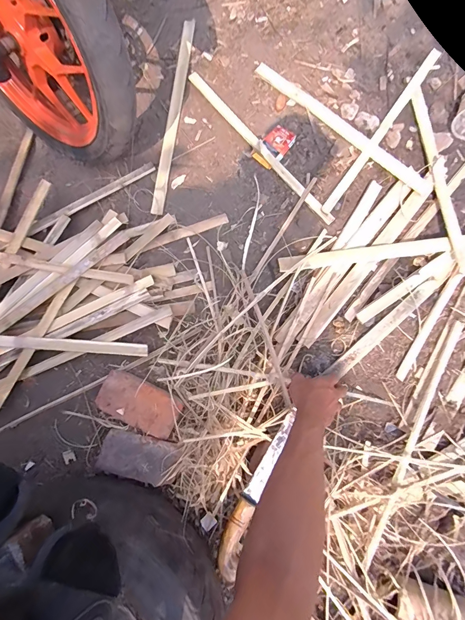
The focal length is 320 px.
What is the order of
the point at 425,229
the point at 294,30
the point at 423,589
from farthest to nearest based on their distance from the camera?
the point at 294,30, the point at 425,229, the point at 423,589

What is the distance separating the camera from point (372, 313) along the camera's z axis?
698mm

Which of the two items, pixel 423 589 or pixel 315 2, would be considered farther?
pixel 315 2

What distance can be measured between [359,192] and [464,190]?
0.254 metres

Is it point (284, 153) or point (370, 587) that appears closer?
point (370, 587)

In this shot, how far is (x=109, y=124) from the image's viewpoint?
60.3cm

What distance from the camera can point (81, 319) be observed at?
69.9cm

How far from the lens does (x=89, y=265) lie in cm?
69.7

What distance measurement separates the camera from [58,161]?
32.06 inches

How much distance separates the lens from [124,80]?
0.548 metres

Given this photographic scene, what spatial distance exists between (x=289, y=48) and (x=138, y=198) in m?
0.572

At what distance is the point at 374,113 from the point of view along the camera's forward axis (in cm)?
80.4

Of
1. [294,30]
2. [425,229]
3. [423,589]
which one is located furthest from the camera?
[294,30]

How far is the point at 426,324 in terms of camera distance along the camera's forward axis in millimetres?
714

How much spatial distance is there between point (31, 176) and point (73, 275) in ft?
1.066

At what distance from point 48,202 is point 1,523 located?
68.6cm

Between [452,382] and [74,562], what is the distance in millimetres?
756

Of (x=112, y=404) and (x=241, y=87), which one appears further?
(x=241, y=87)

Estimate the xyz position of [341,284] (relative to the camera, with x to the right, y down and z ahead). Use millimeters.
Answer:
(244, -58, 722)

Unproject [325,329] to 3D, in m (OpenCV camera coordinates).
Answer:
(0.207, 0.043, 0.716)

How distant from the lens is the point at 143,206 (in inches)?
30.72

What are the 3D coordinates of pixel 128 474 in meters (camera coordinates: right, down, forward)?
(-0.209, 0.329, 0.641)

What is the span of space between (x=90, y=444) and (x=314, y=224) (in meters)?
0.712
